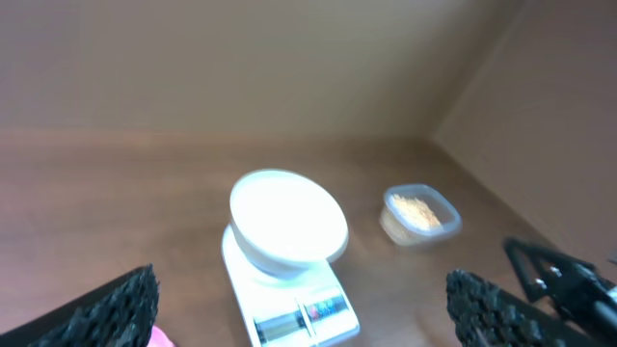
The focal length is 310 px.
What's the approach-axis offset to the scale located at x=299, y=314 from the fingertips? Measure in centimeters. Close to 22 cm.
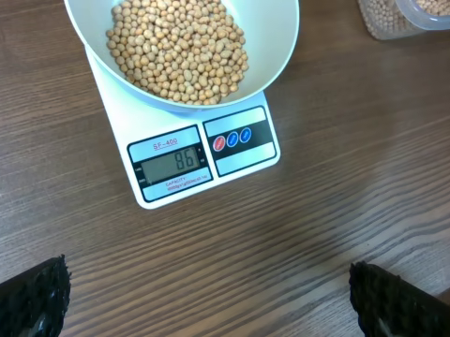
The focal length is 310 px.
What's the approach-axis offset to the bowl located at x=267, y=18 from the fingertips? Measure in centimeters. Close to 22 cm.
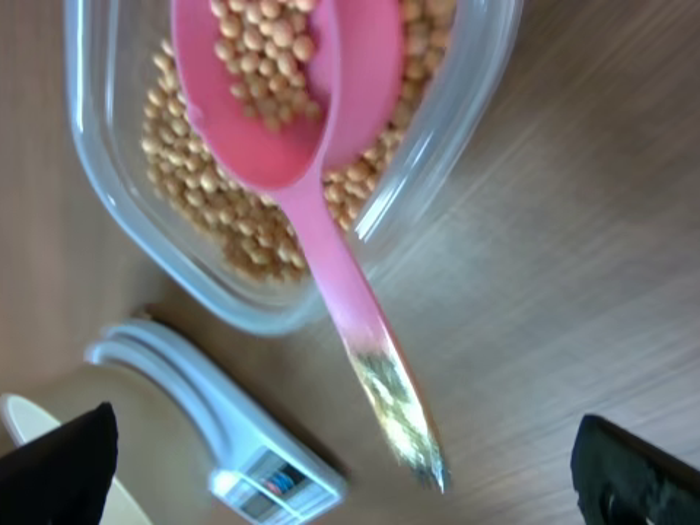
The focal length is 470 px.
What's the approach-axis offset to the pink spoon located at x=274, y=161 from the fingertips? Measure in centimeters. Close to 7 cm.
